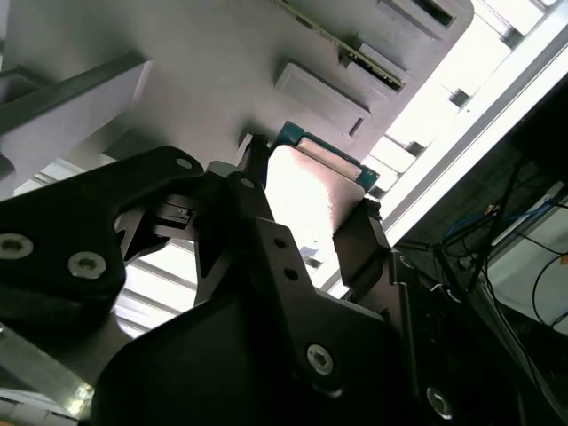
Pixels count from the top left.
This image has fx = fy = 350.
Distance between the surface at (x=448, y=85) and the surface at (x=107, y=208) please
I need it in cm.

Roughly 20.8 cm

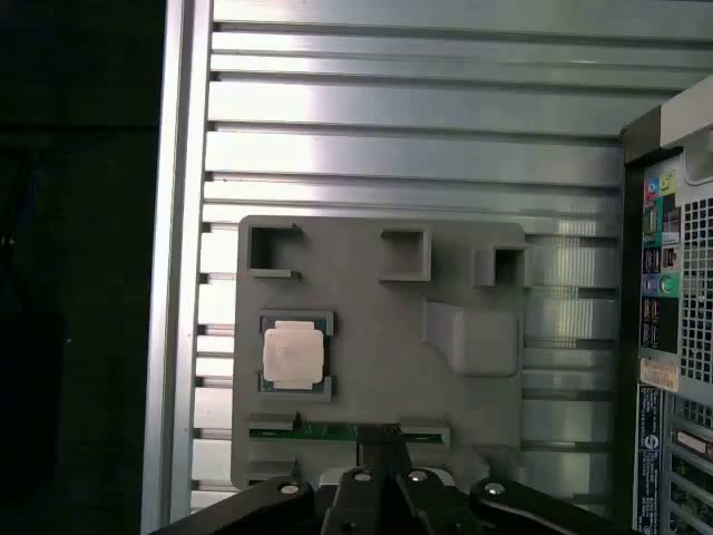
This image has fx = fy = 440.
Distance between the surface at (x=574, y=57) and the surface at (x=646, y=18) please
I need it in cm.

Roughly 6.5 cm

